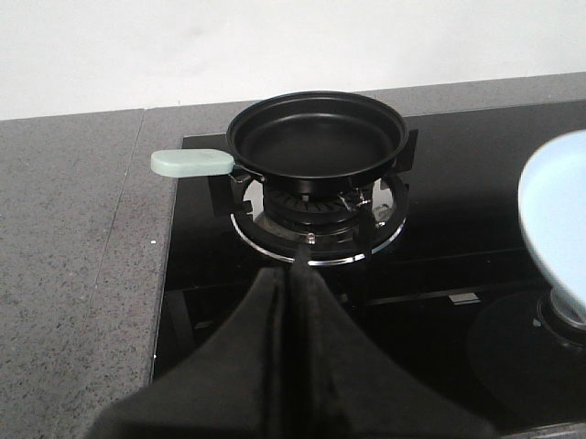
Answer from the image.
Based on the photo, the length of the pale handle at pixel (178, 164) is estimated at 61 millimetres.
